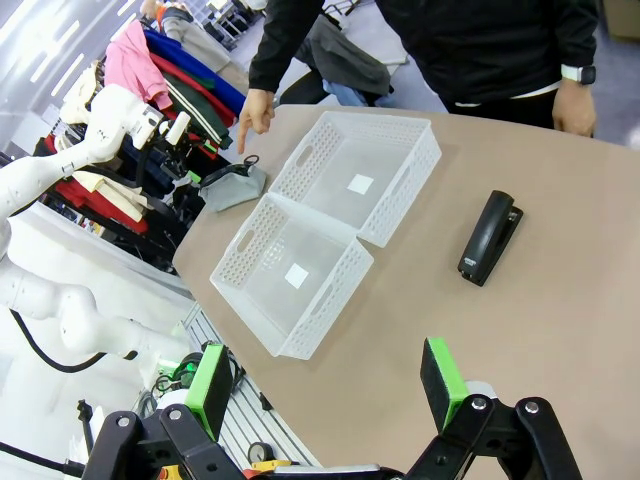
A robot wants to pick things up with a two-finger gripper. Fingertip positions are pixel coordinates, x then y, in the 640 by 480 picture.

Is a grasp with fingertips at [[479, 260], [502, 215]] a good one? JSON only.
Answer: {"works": false, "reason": "too_narrow"}

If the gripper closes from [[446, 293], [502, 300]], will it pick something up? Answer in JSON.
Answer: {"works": false, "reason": "misses"}

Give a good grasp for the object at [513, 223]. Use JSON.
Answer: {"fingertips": [[469, 229], [514, 245]]}

